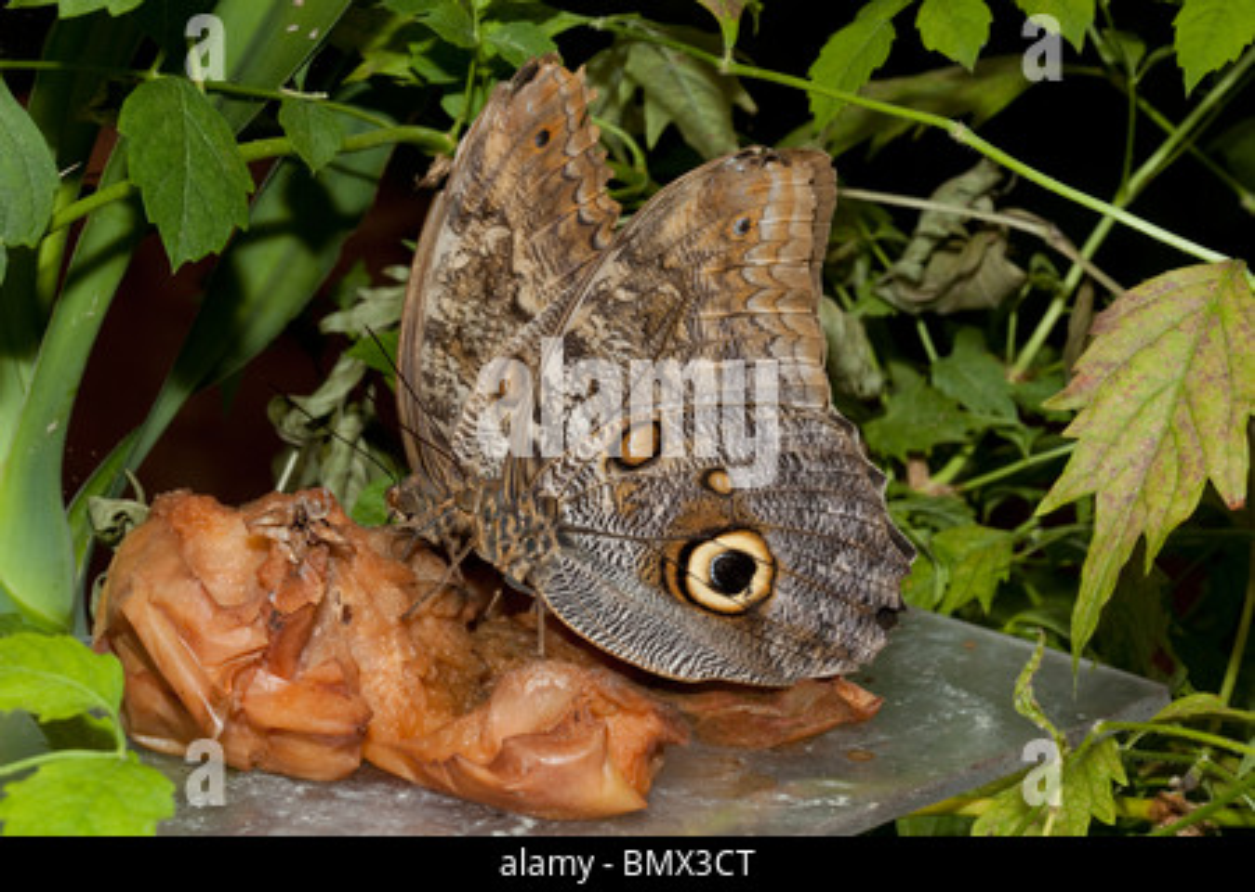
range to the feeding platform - 38.8 cm
